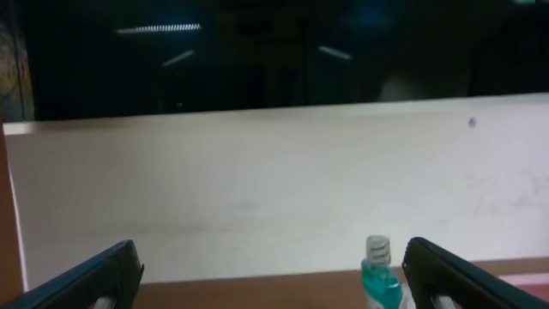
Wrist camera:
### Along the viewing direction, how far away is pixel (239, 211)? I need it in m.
0.65 meters from the camera.

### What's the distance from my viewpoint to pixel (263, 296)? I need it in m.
The camera is 0.57 meters from pixel (263, 296).

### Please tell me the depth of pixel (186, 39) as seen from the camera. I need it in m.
0.66 meters from the camera.

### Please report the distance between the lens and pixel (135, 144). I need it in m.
It's roughly 0.63 meters from the lens.

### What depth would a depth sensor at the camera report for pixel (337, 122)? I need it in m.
The camera is 0.64 meters from pixel (337, 122).

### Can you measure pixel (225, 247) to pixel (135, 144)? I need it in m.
approx 0.31 meters

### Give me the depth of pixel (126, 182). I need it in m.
Estimated at 0.63 meters.

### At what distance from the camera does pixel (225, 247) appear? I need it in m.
It's 0.65 meters away.

